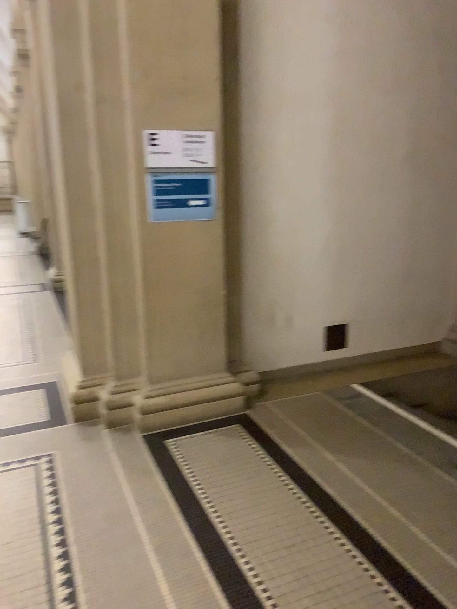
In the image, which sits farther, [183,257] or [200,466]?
[183,257]

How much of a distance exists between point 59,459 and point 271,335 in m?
1.73

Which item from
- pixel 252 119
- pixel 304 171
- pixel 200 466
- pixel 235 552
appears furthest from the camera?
pixel 304 171

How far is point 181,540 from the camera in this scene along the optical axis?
2.20 metres

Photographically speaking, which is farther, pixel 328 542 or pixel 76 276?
pixel 76 276

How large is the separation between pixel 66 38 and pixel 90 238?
45.8 inches

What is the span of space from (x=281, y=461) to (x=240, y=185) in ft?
5.97

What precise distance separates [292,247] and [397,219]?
97 cm

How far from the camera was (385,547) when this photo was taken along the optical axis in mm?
2146

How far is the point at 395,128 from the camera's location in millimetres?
3893

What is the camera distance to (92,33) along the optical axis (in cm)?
288

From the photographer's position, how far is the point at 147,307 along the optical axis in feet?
10.2

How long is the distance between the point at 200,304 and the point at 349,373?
1573 millimetres

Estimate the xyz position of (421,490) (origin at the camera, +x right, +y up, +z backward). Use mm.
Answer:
(957, -935, -2523)

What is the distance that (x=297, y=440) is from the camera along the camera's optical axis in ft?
9.95

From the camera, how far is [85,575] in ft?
6.63

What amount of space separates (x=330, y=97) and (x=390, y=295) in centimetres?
164

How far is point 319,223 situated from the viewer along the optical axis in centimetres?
381

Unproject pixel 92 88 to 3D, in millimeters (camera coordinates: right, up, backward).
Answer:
(-802, 1261, -2971)

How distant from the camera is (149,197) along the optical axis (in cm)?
297

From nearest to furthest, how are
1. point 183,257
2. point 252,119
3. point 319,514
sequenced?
point 319,514
point 183,257
point 252,119

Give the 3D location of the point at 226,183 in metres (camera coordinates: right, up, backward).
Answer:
(-0.02, 0.79, -3.33)

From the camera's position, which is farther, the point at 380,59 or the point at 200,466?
the point at 380,59
